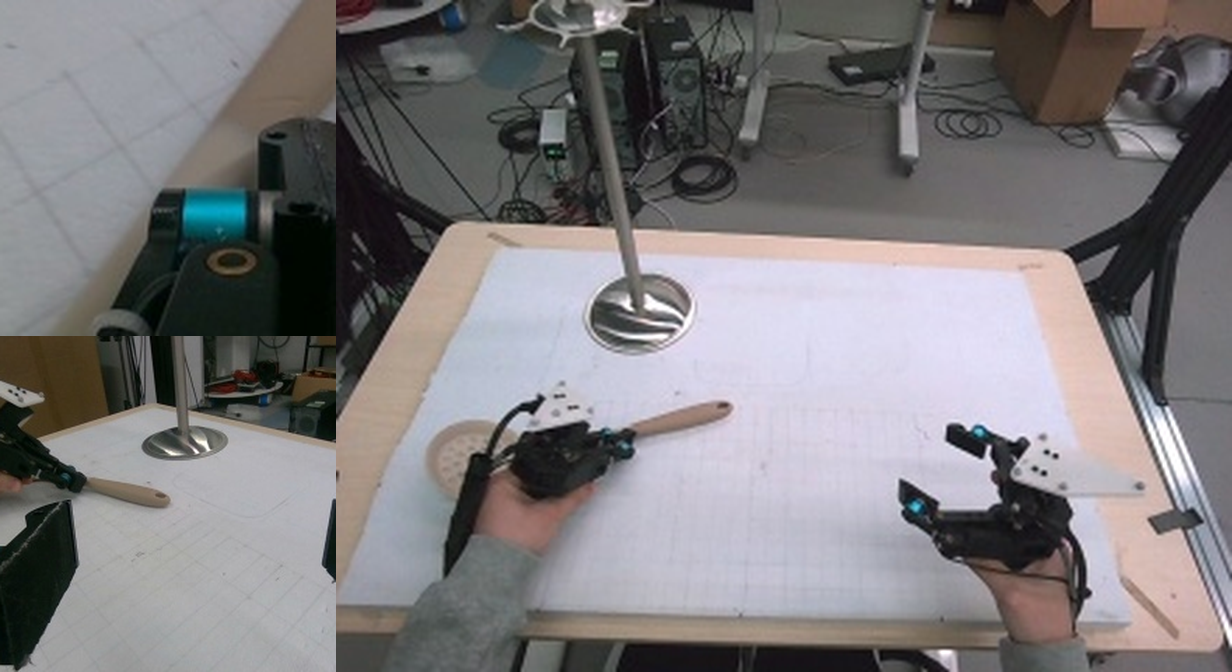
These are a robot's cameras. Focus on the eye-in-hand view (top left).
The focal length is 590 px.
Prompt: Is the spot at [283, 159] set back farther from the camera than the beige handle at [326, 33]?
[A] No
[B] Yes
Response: [A]

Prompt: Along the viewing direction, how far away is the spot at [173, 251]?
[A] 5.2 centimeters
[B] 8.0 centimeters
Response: [B]

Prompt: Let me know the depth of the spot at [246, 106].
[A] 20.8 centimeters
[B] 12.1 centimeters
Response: [B]

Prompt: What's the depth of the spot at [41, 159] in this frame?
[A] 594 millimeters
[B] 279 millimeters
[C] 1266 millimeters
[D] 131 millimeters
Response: [D]

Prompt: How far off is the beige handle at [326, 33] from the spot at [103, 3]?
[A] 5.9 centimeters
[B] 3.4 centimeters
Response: [A]

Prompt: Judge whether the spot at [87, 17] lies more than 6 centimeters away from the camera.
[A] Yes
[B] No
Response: [A]

